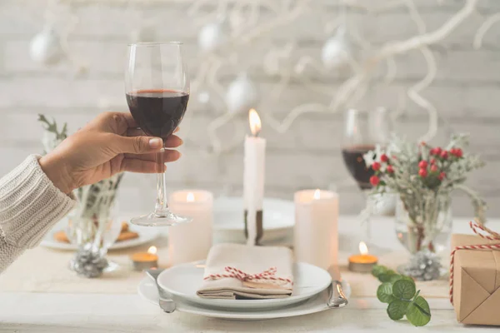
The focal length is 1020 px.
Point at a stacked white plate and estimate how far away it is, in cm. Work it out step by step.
Pixel: (241, 309)
Opposite edges: (137, 290), (347, 295)
Size in pixels = √((347 − 137)² + (295 − 290)²) = 210 px
Physical size ≈ 25.7 cm
Distance from the camera = focal length × physical size / size in pixels = 1020 × 25.7 / 210 = 124.8 cm
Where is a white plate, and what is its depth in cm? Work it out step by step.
Pixel: (237, 314)
Opposite edges: (139, 294), (347, 297)
Size in pixels = √((347 − 139)² + (297 − 294)²) = 208 px
Physical size ≈ 25.2 cm
Distance from the camera = focal length × physical size / size in pixels = 1020 × 25.2 / 208 = 123.6 cm
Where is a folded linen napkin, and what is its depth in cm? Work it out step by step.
Pixel: (247, 272)
Opposite edges: (203, 275), (292, 270)
Size in pixels = √((292 − 203)² + (275 − 270)²) = 89 px
Physical size ≈ 11.1 cm
Distance from the camera = focal length × physical size / size in pixels = 1020 × 11.1 / 89 = 127.2 cm
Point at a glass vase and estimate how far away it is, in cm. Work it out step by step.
Pixel: (94, 228)
Opposite edges: (87, 276), (100, 181)
Size in pixels = √((100 − 87)² + (276 − 181)²) = 96 px
Physical size ≈ 13.9 cm
Distance from the camera = focal length × physical size / size in pixels = 1020 × 13.9 / 96 = 147.7 cm
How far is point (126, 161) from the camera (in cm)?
144.4
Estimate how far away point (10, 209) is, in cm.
122.9
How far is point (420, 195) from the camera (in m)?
1.42
